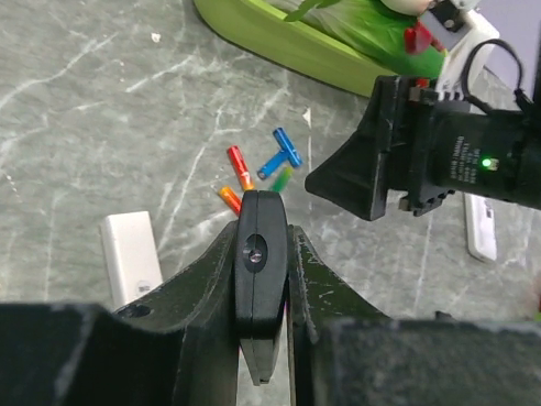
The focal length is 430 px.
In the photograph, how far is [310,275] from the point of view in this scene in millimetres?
99

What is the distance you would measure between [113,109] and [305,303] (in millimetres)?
308

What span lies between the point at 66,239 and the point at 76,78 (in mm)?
128

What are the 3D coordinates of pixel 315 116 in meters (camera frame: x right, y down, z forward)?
(0.050, -0.098, 0.479)

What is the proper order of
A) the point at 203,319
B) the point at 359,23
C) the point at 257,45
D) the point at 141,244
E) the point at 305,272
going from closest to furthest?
1. the point at 203,319
2. the point at 305,272
3. the point at 141,244
4. the point at 359,23
5. the point at 257,45

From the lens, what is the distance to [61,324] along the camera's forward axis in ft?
0.118

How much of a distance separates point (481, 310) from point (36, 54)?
0.554m

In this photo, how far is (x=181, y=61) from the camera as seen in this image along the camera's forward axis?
0.398 meters

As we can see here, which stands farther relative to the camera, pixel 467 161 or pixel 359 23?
pixel 359 23

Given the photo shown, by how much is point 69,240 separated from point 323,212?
0.238 metres

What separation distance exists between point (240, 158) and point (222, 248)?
27.7 cm

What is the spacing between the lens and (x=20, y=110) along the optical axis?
306 mm

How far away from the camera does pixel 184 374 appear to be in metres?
0.063

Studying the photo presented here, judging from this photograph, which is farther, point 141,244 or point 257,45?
point 257,45

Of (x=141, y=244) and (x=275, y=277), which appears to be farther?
(x=141, y=244)

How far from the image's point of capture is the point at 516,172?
0.257m

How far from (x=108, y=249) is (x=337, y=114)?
12.16 inches

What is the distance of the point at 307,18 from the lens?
0.395 metres

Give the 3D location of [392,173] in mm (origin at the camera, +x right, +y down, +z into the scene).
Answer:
(86, -21, 299)

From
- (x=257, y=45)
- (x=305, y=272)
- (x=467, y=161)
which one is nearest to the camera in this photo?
(x=305, y=272)

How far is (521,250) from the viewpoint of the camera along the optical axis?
0.653m

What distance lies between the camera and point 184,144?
0.372m

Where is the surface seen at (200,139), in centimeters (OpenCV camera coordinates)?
(-6.2, -5.7, 38.3)
